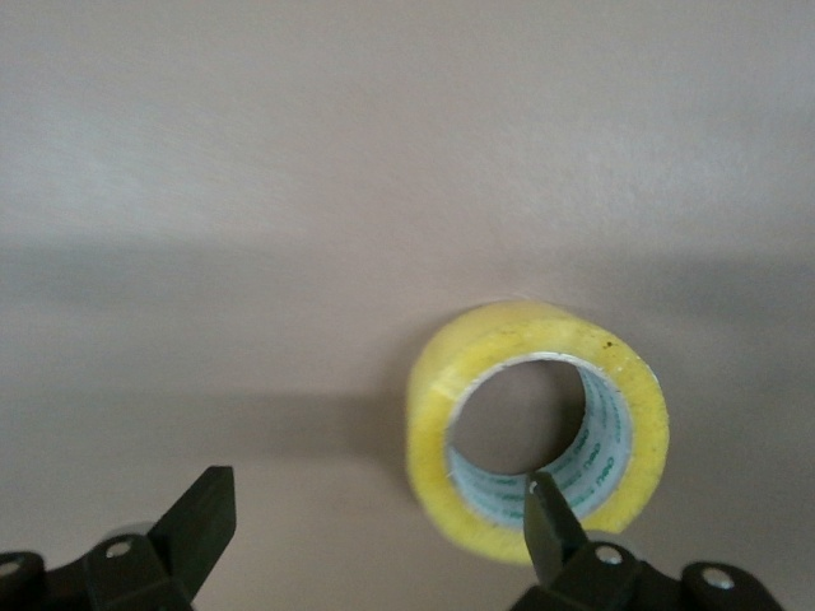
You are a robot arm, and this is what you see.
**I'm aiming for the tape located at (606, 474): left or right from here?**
right

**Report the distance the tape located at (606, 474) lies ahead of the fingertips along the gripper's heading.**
around 2.0in

